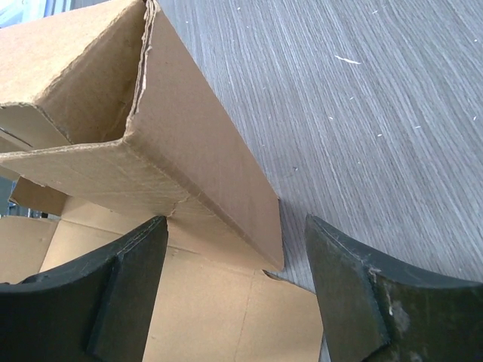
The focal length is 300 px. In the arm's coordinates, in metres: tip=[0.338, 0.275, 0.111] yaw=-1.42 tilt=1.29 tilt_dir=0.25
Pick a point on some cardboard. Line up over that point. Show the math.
Cardboard: pixel (74, 105)
Spot straight below the gripper: (233, 219)
Gap right in the picture: about -0.018 m
Gap up in the picture: about 0.013 m
Picture right, in the arm's axes = (cos(yaw), sin(yaw)) = (cos(-1.42), sin(-1.42)) = (0.150, -0.989)
Picture up, in the arm's axes = (-sin(yaw), cos(yaw)) = (0.989, 0.150)
Move = gap right * picture right + gap up * picture up = -0.018 * (0.150, -0.989) + 0.013 * (0.989, 0.150) = (0.010, 0.020) m
New position = tip + move = (0.338, 0.275) + (0.010, 0.020) = (0.348, 0.295) m
Length of the move = sqrt(0.010^2 + 0.020^2) = 0.022 m
Already lined up (within 0.02 m)? 0.022 >= 0.02, so no
